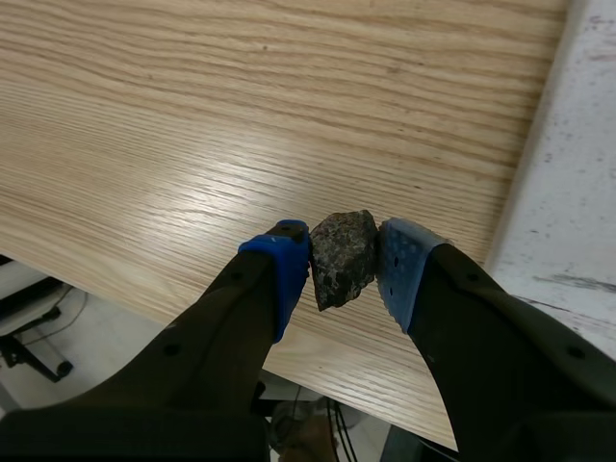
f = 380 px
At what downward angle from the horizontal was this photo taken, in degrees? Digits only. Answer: 57
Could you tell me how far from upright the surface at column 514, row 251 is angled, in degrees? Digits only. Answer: 87
